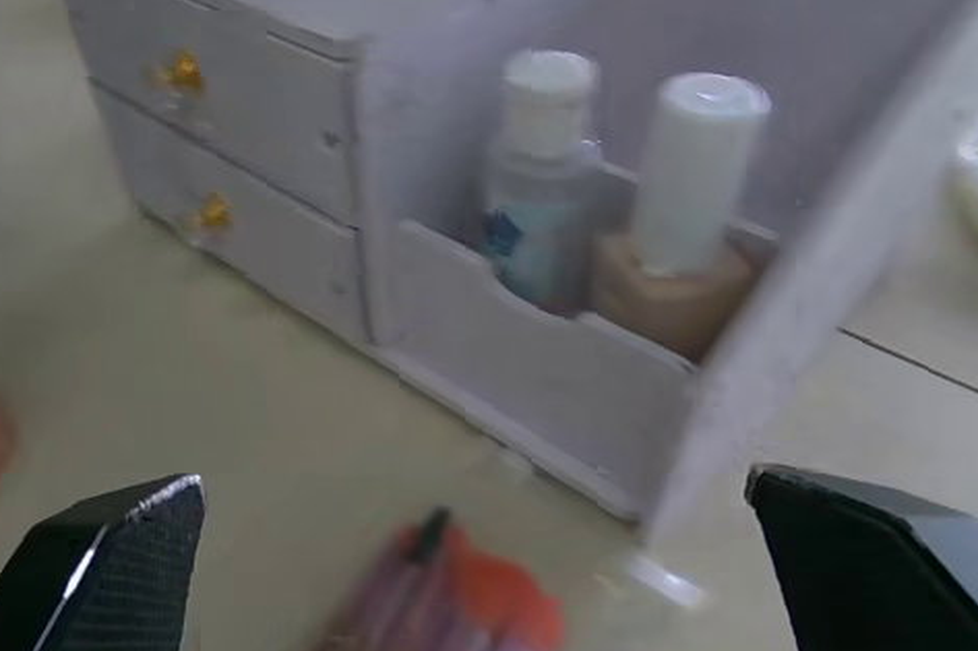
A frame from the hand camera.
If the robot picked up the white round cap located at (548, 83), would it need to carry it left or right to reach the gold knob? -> Left.
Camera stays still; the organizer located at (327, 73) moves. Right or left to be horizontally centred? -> Right.
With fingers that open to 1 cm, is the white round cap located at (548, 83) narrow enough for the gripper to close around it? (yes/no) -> No.
